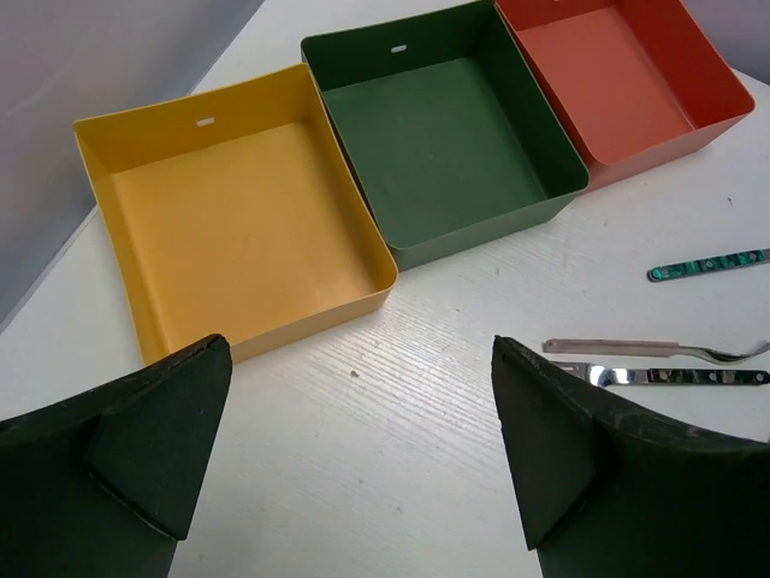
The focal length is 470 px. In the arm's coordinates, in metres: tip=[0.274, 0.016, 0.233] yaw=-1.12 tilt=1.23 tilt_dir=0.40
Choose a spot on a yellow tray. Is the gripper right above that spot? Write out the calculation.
Yellow tray: at (229, 230)
Spot straight below the gripper: (326, 413)
Gap right in the picture ~ -0.087 m
Gap up in the picture ~ 0.148 m
Picture right, in the arm's axes = (cos(yaw), sin(yaw)) = (cos(-1.12), sin(-1.12)) = (0.436, -0.900)
Picture up, in the arm's axes = (-sin(yaw), cos(yaw)) = (0.900, 0.436)
Move = gap right * picture right + gap up * picture up = -0.087 * (0.436, -0.900) + 0.148 * (0.900, 0.436) = (0.095, 0.143) m
New position = tip + move = (0.274, 0.016) + (0.095, 0.143) = (0.369, 0.159) m
Length of the move = sqrt(0.095**2 + 0.143**2) = 0.172 m
Lined up (within 0.02 m)? 0.172 >= 0.02, so no
